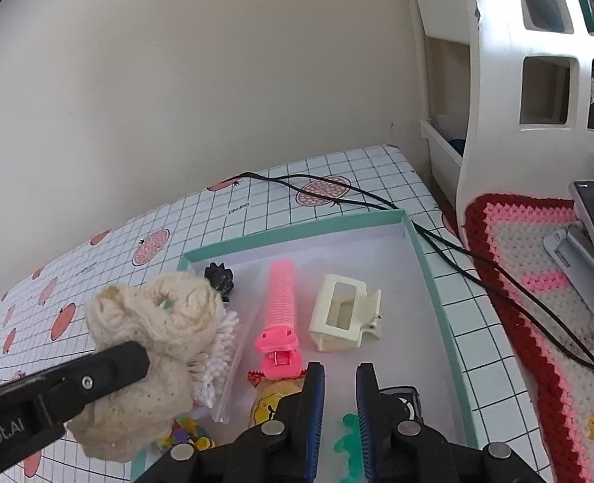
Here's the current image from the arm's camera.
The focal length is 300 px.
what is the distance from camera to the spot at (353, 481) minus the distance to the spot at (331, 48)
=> -27 cm.
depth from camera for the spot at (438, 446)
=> 6 cm.
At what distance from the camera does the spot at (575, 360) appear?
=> 14 cm.
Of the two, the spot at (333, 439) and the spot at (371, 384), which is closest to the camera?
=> The spot at (371, 384).
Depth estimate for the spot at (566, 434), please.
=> 10 cm.
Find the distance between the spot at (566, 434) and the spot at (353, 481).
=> 15 cm.
